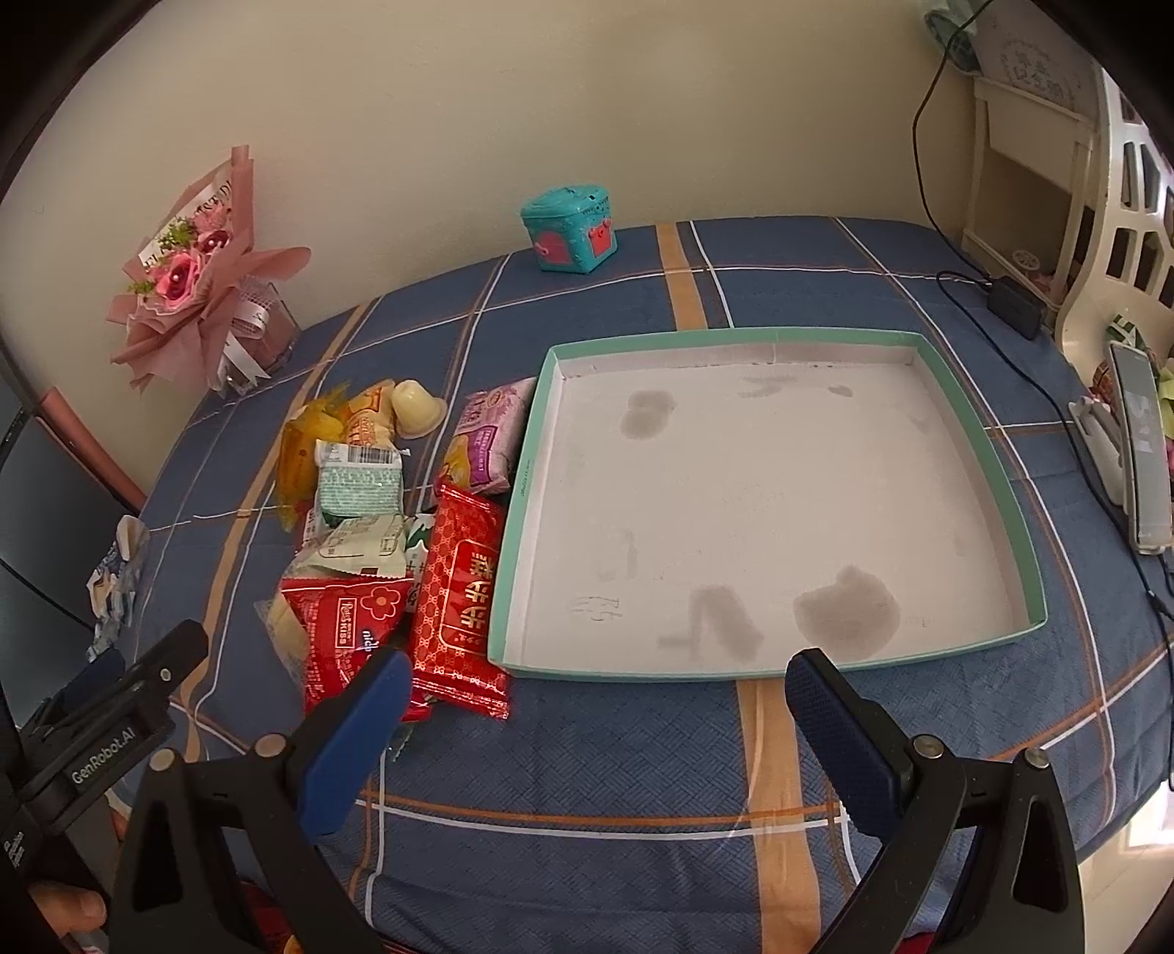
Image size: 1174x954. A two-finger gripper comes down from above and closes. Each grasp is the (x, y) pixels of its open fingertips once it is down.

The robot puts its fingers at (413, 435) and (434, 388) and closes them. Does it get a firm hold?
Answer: Yes

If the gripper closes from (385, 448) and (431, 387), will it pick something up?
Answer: No

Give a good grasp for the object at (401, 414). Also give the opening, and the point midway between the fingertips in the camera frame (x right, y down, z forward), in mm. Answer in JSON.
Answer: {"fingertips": [[404, 439], [434, 387]], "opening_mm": 59, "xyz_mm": [-145, -87, 346]}

